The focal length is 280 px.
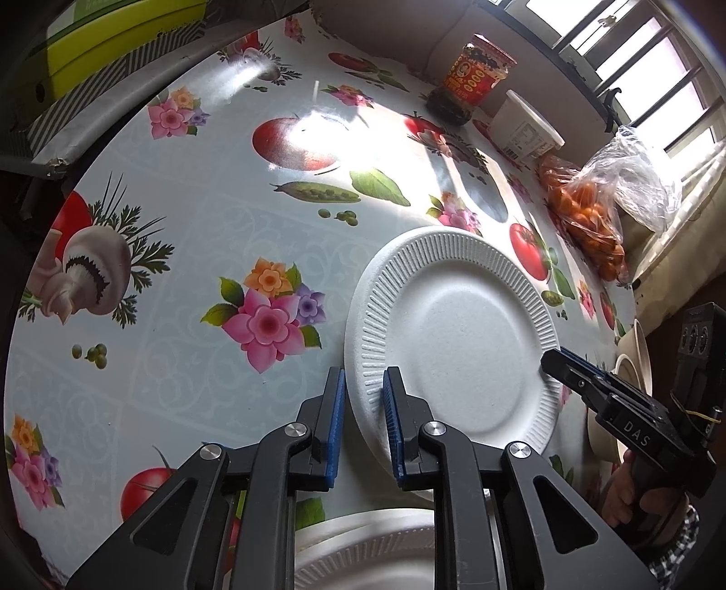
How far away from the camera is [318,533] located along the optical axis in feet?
0.299

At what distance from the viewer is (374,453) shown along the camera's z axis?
0.387ft

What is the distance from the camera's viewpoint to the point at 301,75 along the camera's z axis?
0.227 meters

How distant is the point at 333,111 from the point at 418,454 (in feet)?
0.874

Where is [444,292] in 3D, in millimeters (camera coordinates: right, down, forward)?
(54, -8, 174)

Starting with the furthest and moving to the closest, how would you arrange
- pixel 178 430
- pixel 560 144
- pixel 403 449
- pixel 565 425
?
1. pixel 560 144
2. pixel 565 425
3. pixel 178 430
4. pixel 403 449

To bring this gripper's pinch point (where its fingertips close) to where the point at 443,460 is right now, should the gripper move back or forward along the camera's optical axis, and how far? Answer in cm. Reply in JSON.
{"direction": "back", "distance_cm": 6.5}

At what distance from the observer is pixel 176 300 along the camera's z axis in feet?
0.377

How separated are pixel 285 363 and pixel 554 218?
1.391ft

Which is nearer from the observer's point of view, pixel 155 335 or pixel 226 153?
pixel 155 335

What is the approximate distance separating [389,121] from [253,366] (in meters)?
0.260

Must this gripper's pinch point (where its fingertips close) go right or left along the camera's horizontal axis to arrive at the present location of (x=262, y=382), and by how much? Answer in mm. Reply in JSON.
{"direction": "left", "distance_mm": 45}

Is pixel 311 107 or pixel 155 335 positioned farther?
pixel 311 107

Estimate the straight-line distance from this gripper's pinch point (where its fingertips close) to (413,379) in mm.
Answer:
30

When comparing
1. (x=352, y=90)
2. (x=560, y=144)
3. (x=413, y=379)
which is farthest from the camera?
(x=560, y=144)

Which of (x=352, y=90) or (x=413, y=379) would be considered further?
(x=352, y=90)

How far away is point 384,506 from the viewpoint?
117 mm

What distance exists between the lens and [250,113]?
176 mm

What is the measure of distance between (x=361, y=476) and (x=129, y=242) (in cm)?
17.5

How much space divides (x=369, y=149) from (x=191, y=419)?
0.741ft

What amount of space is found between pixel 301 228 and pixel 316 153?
74 mm

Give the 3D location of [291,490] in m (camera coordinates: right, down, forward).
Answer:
(-0.020, 0.054, 0.067)

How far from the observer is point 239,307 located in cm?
12.7

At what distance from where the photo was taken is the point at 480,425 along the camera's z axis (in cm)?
14.6

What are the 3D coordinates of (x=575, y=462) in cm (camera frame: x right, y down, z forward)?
(21.2, 15.6, 18.2)

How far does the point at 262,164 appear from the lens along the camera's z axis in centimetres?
16.1

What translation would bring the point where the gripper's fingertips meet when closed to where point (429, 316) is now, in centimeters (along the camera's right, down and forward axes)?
(4.1, -2.8, 3.2)
